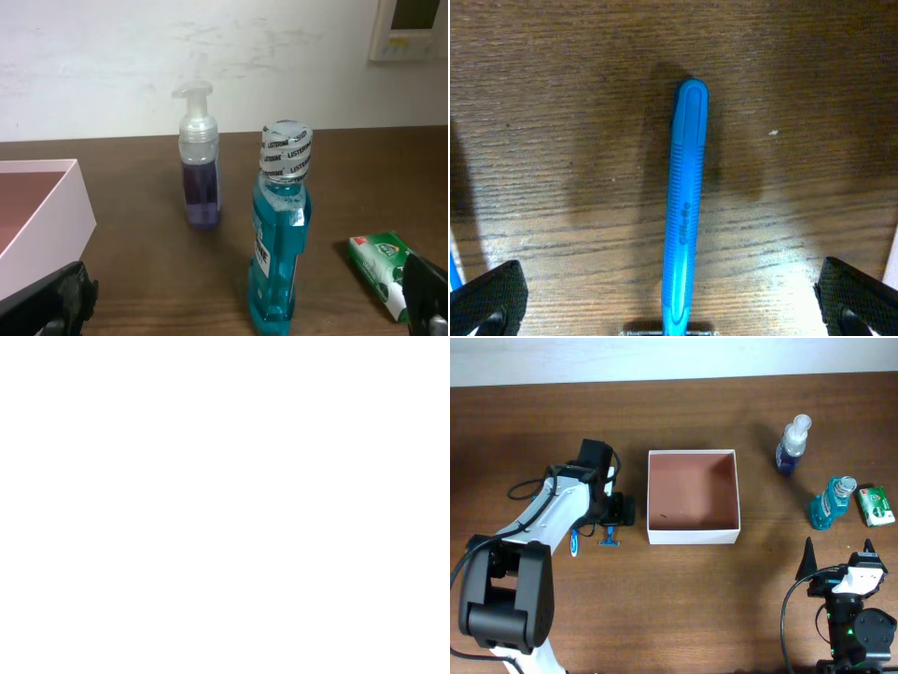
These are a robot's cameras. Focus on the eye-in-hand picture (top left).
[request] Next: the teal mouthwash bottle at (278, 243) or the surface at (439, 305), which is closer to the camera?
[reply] surface at (439, 305)
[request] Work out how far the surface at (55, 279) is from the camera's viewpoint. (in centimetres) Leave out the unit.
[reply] 7.9
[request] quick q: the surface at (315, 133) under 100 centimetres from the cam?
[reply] yes
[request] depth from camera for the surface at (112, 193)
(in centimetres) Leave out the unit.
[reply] 44.4
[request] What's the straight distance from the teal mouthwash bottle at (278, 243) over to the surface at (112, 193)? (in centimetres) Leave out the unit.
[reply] 31.7
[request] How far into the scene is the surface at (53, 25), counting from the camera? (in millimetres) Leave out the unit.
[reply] 519
